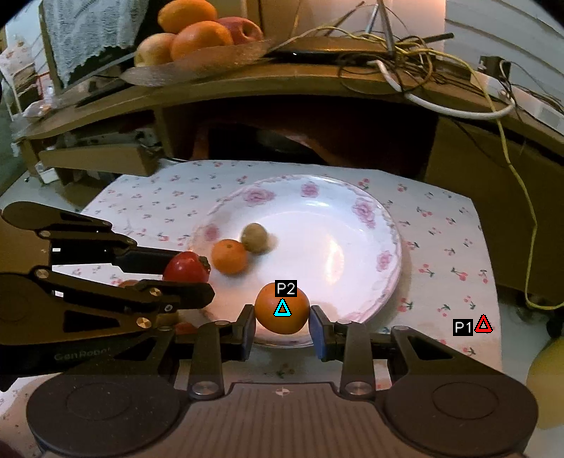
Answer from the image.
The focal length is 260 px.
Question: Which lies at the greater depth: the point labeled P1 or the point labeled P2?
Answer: The point labeled P1

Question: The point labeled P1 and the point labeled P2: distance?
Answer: 176mm

